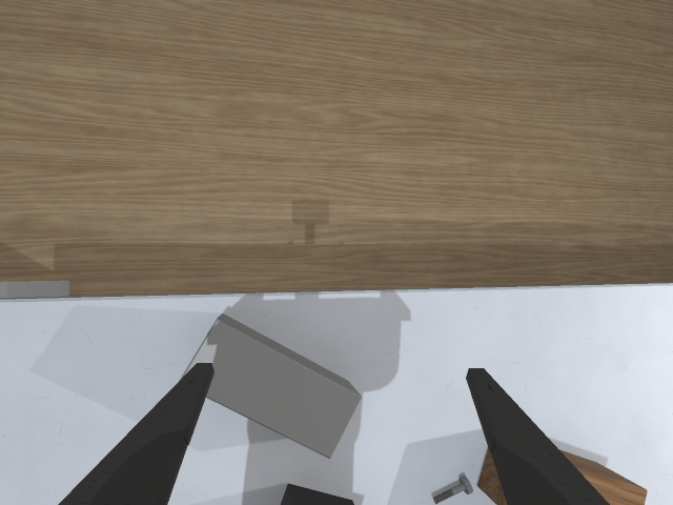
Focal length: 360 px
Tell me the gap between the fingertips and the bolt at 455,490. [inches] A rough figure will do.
9
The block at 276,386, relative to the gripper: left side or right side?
left
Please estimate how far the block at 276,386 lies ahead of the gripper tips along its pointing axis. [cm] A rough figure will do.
7
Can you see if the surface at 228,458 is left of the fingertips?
yes
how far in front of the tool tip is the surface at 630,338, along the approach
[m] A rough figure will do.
0.16
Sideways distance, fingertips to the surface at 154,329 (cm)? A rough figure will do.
13 to the left
